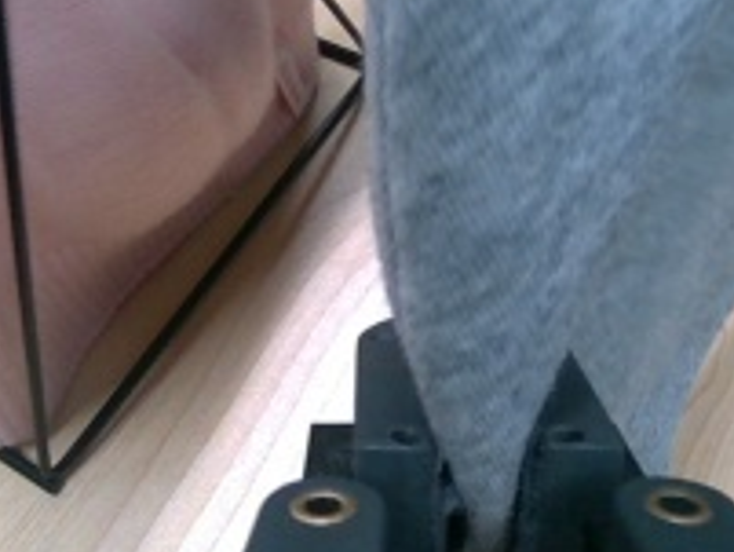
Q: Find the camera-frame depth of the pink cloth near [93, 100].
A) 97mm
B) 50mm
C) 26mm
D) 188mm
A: D
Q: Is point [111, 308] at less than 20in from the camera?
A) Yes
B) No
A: A
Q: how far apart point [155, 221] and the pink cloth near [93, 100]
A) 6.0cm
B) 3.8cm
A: A
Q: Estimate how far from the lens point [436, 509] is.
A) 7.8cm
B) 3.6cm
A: A
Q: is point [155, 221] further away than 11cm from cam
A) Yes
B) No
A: A
